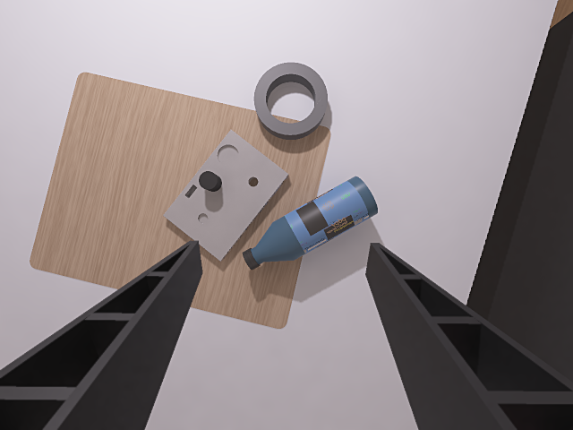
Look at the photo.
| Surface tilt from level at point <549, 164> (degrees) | 90 |
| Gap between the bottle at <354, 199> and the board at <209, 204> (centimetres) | 2.3 |
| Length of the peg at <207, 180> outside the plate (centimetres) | 2.8 |
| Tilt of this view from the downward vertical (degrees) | 2 |
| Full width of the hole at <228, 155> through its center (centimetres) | 3.4 |
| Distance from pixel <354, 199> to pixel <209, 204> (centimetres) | 21.8 |
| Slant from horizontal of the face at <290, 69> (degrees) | 2 |
